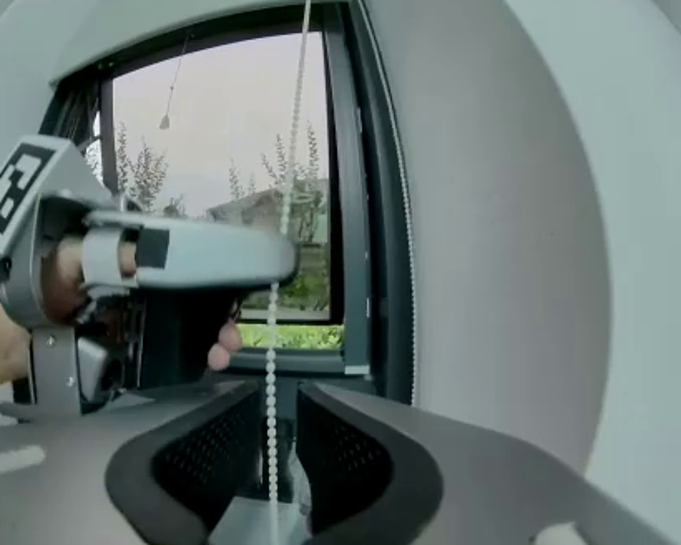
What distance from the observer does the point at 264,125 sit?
0.530 metres

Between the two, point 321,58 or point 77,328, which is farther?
point 321,58

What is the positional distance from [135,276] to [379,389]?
30.6 centimetres

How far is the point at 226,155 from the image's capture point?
0.534 meters

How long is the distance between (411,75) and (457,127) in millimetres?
130

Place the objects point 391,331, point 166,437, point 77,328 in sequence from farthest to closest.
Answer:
point 391,331 > point 77,328 > point 166,437

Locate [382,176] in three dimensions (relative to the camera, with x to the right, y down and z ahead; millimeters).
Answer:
(58, -122, 317)

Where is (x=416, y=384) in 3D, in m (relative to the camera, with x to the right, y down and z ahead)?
(0.092, 0.131, 0.287)

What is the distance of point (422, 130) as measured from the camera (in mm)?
254

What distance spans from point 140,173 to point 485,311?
2.538 feet

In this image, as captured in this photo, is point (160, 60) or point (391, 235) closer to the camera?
point (391, 235)

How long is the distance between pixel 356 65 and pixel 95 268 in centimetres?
47.4

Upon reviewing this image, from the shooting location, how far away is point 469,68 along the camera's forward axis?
14.9 cm

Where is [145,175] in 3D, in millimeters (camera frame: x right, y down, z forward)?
(-510, -265, 512)

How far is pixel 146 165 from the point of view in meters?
0.507

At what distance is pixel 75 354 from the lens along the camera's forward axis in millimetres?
72

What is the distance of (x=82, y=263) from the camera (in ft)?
0.248

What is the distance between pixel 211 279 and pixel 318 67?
64.4cm

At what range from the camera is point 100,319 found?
96 millimetres

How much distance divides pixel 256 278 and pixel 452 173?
190 millimetres

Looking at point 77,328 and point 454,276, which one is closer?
point 77,328

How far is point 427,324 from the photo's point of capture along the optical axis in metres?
0.272

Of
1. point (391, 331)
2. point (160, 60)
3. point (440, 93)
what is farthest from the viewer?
point (160, 60)
